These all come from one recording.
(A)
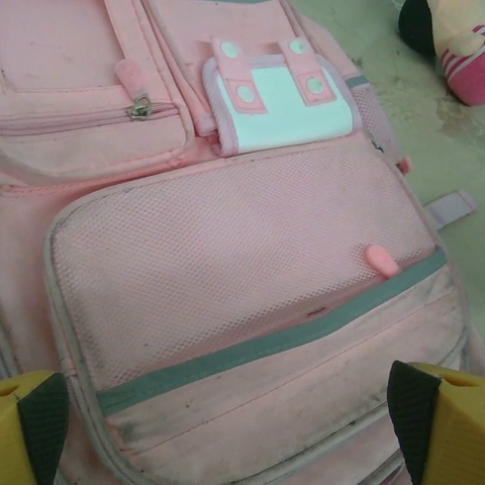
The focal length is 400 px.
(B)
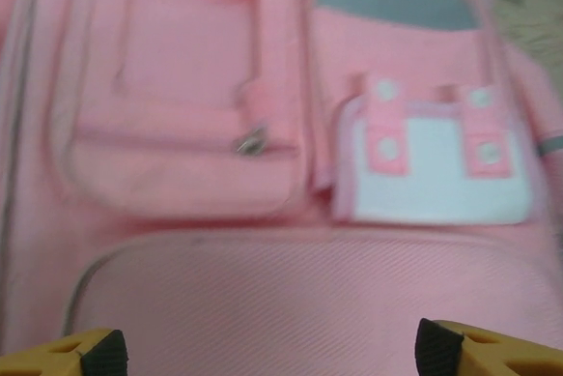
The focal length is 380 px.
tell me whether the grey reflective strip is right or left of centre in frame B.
Right.

